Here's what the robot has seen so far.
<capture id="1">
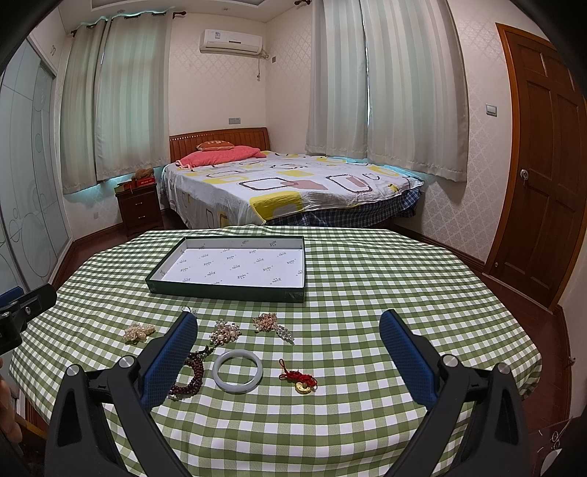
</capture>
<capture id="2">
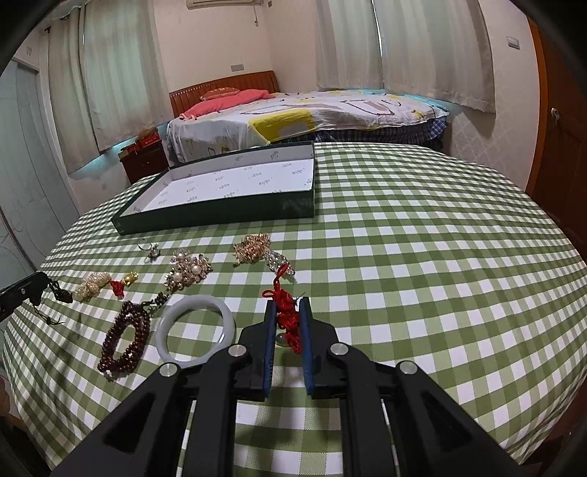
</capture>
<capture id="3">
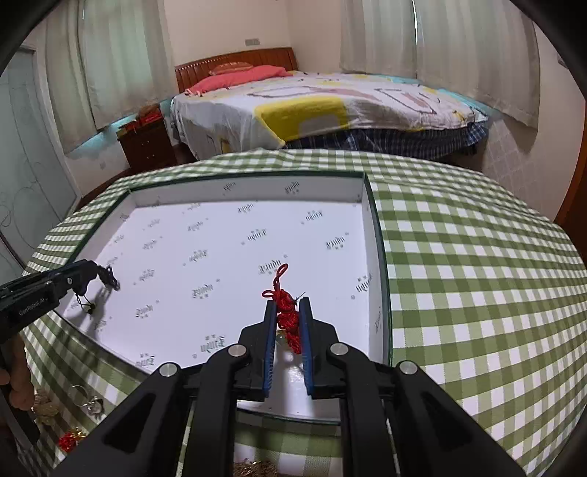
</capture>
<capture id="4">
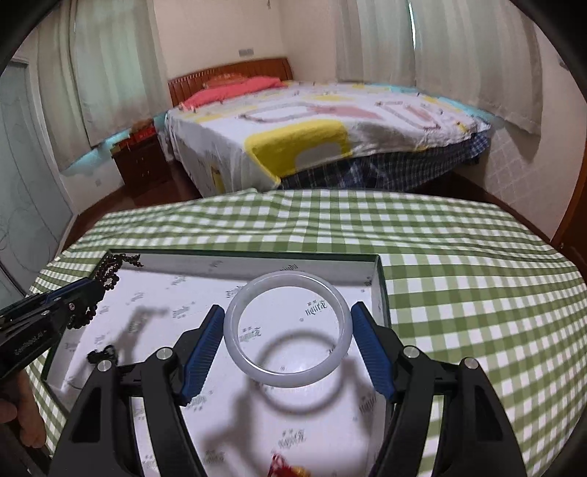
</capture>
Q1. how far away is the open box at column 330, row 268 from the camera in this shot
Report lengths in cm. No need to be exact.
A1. 19

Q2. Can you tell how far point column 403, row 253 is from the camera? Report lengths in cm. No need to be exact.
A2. 21

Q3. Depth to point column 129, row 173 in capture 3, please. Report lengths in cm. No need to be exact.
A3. 181

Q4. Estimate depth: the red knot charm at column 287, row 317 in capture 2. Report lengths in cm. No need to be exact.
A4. 11

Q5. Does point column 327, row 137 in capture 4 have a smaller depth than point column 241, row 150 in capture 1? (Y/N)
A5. Y

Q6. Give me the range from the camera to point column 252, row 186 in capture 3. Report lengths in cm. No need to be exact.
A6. 24

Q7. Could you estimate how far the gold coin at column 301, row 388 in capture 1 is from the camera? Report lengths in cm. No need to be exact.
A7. 24

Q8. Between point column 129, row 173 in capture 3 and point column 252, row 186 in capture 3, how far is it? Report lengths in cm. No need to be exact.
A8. 235

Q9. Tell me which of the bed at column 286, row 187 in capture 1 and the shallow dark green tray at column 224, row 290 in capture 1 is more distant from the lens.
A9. bed

